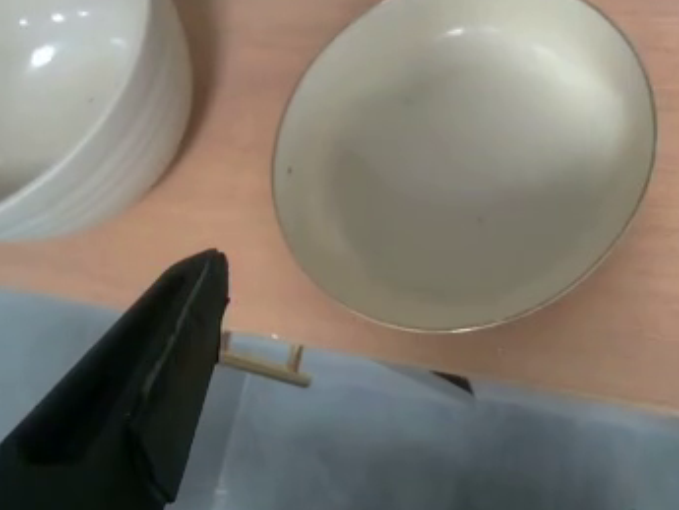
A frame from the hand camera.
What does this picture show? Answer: A shallow round dish and a deeper white bowl sit on a light wooden surface, with a black gripper finger reaching in from the lower left and a grey floor below.
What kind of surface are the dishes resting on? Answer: A light wooden surface
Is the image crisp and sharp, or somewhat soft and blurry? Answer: Somewhat soft and blurry
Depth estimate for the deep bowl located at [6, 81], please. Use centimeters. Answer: The range from the camera to the deep bowl located at [6, 81] is 33.1 centimeters.
